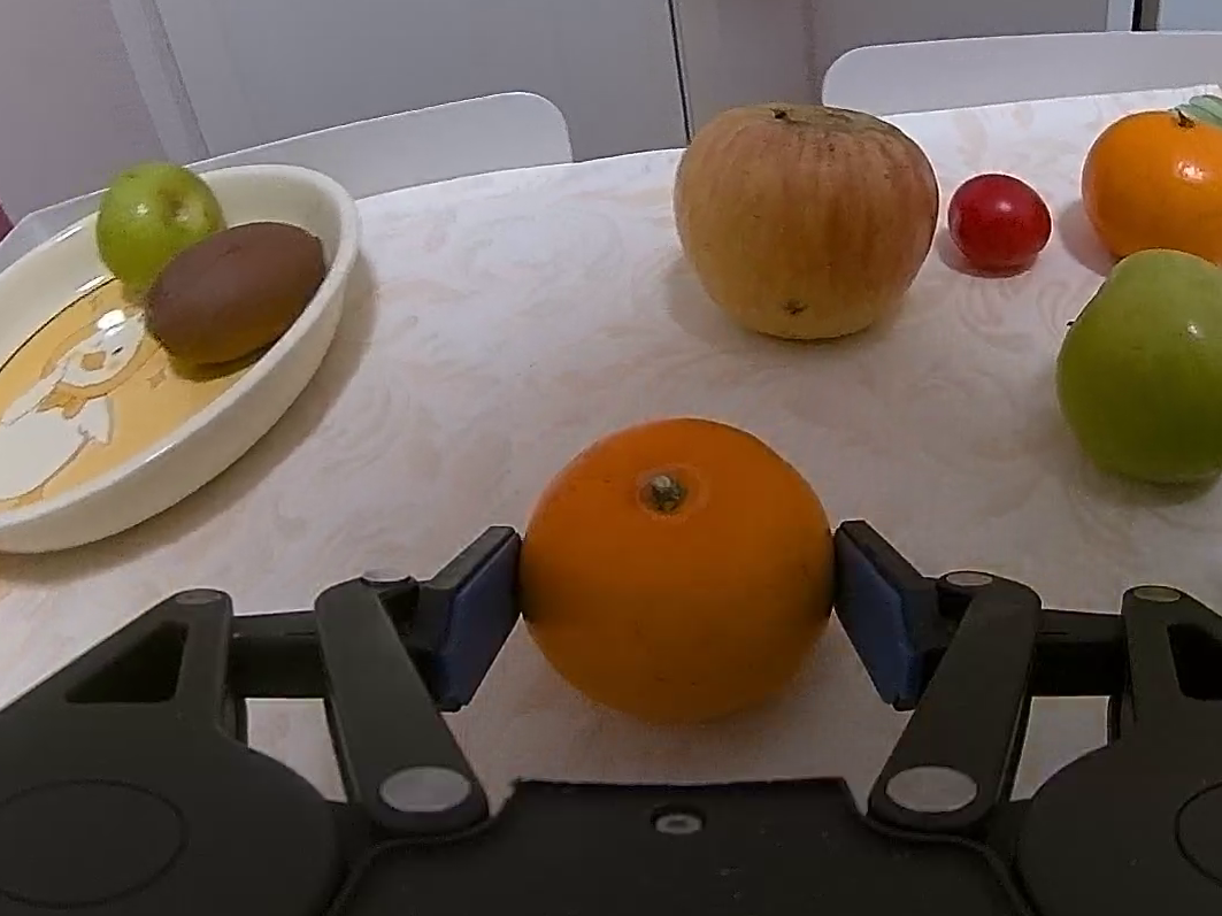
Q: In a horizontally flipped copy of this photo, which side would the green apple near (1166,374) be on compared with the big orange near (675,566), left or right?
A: Left.
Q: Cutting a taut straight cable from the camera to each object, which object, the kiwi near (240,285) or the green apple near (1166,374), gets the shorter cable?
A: The green apple.
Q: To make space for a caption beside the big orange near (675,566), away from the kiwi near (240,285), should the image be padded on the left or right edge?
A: Right.
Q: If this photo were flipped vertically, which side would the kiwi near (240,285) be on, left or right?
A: Left.
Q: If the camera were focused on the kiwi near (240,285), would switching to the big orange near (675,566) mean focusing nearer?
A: Yes.
